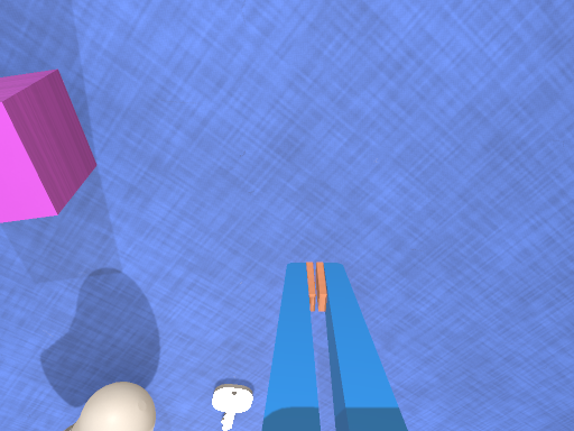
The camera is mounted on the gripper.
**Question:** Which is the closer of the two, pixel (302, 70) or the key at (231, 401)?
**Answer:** pixel (302, 70)

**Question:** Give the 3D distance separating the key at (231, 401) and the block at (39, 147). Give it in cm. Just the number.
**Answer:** 20.5

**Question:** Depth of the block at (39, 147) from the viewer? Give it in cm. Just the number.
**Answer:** 15.4

